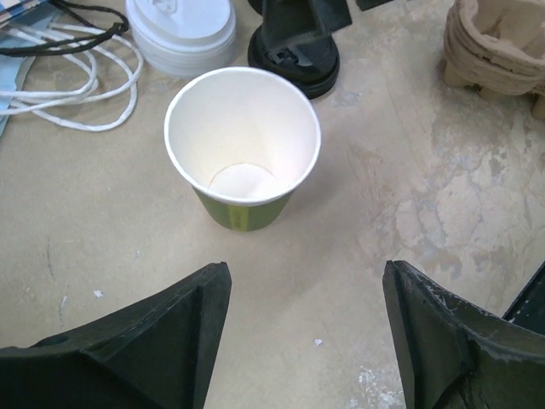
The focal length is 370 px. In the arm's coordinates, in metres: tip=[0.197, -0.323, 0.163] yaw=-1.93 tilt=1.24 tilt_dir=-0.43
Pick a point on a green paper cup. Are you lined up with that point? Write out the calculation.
Green paper cup: pixel (243, 134)
Going straight down, the gripper lands at: (278, 314)
Error right in the picture ≈ -0.038 m
Error up in the picture ≈ 0.124 m
Picture right, in the arm's axes = (cos(yaw), sin(yaw)) = (cos(-1.93), sin(-1.93)) = (-0.352, -0.936)
Picture up, in the arm's axes = (-sin(yaw), cos(yaw)) = (0.936, -0.352)
Move = error right × picture right + error up × picture up = -0.038 × (-0.352, -0.936) + 0.124 × (0.936, -0.352) = (0.129, -0.008) m
New position = tip + move = (0.197, -0.323) + (0.129, -0.008) = (0.326, -0.331) m
Distance to move = √(0.129² + (-0.008)²) = 0.129 m
Lined up (within 0.02 m)? 0.129 ≥ 0.02, so no
